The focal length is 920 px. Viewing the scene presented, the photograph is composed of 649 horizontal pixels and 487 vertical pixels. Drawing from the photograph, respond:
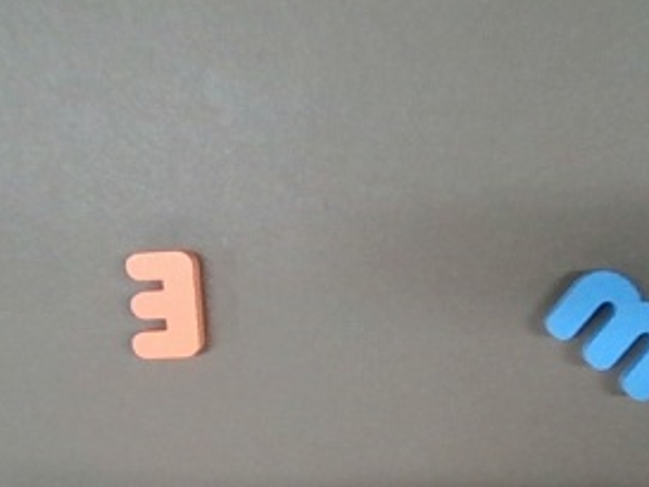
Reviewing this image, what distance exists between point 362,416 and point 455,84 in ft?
0.33

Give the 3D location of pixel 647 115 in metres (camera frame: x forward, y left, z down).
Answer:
(0.262, -0.088, -0.034)

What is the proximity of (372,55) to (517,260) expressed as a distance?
0.07 metres

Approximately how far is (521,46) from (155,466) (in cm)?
16.5

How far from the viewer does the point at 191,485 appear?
0.28 metres

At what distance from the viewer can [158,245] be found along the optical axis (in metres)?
0.28

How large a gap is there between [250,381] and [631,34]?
145mm

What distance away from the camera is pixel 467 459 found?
0.27 meters

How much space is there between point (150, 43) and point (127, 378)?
0.10 m

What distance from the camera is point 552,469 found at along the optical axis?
0.27 m

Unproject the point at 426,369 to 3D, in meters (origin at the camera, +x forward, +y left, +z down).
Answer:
(0.273, -0.030, 0.038)

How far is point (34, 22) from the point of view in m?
0.28

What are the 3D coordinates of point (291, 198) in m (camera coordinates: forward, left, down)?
(0.275, 0.010, -0.013)

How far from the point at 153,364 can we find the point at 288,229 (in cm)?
6.0

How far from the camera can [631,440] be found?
0.27m

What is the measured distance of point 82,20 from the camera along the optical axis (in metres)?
0.28

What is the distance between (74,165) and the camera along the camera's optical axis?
28.1 centimetres

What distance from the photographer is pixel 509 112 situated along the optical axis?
0.874ft
